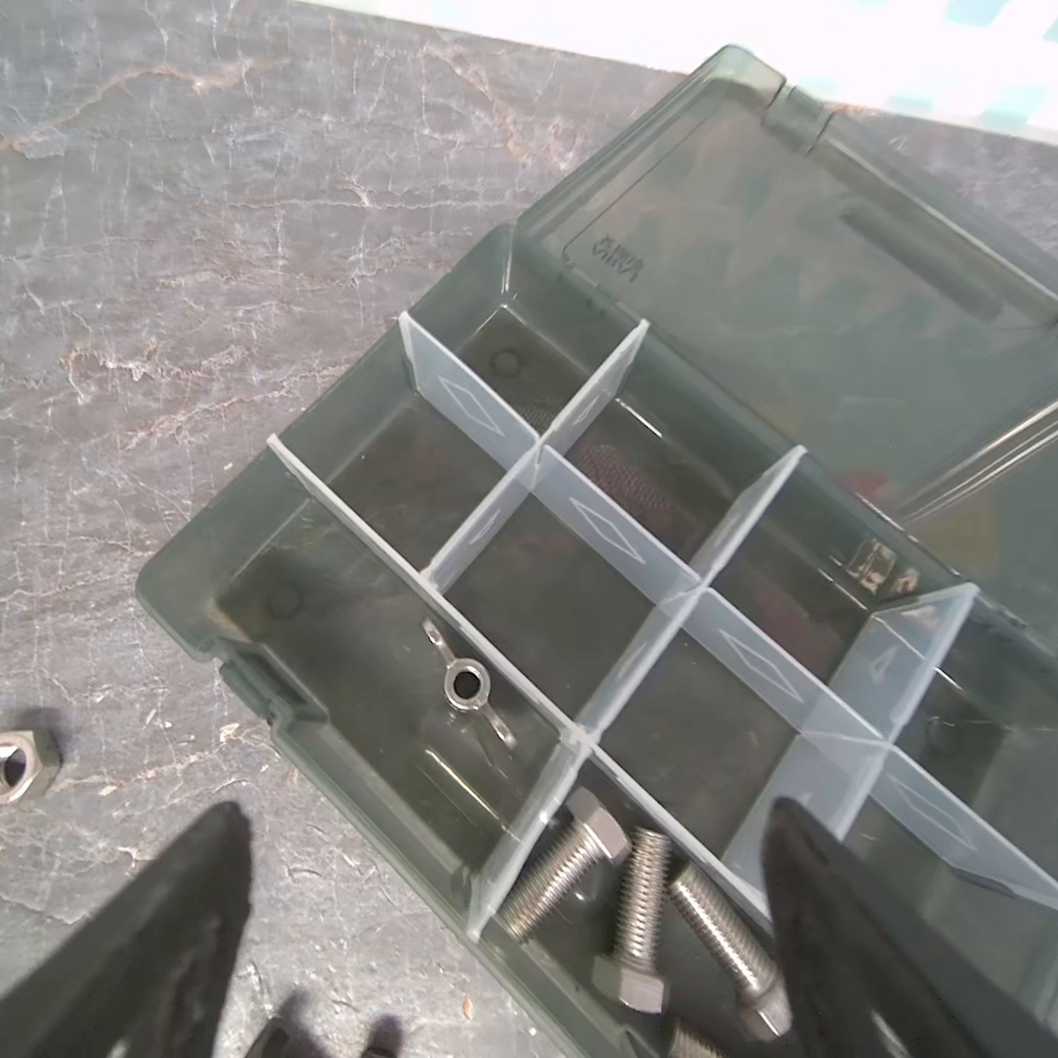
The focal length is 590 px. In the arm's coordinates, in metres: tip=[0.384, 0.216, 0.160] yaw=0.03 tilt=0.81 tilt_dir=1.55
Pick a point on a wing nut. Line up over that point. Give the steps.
Wing nut: pixel (465, 681)
Where the gripper would land: (482, 780)
Offset right in the picture ≈ -0.007 m
Offset up in the picture ≈ 0.034 m
Picture right, in the arm's axes = (cos(yaw), sin(yaw)) = (cos(0.03), sin(0.03)) = (1.000, 0.030)
Picture up, in the arm's axes = (-sin(yaw), cos(yaw)) = (-0.030, 1.000)
Move = offset right · picture right + offset up · picture up = -0.007 · (1.000, 0.030) + 0.034 · (-0.030, 1.000) = (-0.008, 0.034) m
Target = tip + move = (0.384, 0.216) + (-0.008, 0.034) = (0.376, 0.250) m
Distance to move = √((-0.008)² + 0.034²) = 0.035 m
Lined up already (within 0.02 m)? 0.035 ≥ 0.02, so no
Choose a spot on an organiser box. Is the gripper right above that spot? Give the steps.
Organiser box: pixel (173, 596)
Where the gripper would land: (482, 780)
Offset right in the picture ≈ -0.111 m
Offset up in the picture ≈ 0.060 m
Picture right, in the arm's axes = (cos(yaw), sin(yaw)) = (cos(0.03), sin(0.03)) = (1.000, 0.030)
Picture up, in the arm's axes = (-sin(yaw), cos(yaw)) = (-0.030, 1.000)
Move = offset right · picture right + offset up · picture up = -0.111 · (1.000, 0.030) + 0.060 · (-0.030, 1.000) = (-0.113, 0.057) m
Target = tip + move = (0.384, 0.216) + (-0.113, 0.057) = (0.271, 0.273) m
Distance to move = √((-0.113)² + 0.057²) = 0.127 m
Lined up (within 0.02 m)? 0.127 ≥ 0.02, so no
